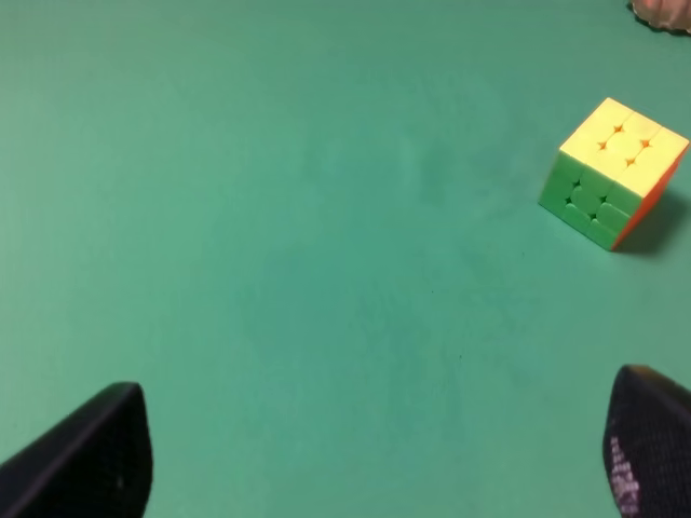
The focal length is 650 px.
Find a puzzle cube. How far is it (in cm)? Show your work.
Location: (612, 174)
Endpoints: (573, 227), (646, 117)
Apparent size = √((646 - 573)² + (227 - 117)²) = 132 px
Real size ≈ 7.7 cm
Depth = focal length × real size / apparent size = 650 × 7.7 / 132 = 37.9 cm
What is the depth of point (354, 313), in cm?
40.3
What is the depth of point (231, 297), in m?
0.414
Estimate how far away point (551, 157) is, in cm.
44.9
